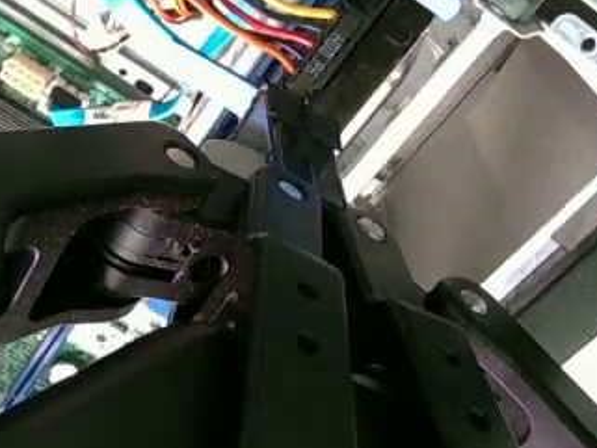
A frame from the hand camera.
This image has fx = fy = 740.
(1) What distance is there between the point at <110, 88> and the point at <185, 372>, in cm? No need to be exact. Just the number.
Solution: 26
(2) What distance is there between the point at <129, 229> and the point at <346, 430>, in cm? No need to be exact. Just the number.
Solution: 5
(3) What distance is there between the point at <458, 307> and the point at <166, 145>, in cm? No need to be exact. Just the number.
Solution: 5
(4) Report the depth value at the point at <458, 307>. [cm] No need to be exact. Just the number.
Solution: 12
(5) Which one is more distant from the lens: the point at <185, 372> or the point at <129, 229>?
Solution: point at <129, 229>
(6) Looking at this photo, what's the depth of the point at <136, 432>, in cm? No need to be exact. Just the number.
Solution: 7
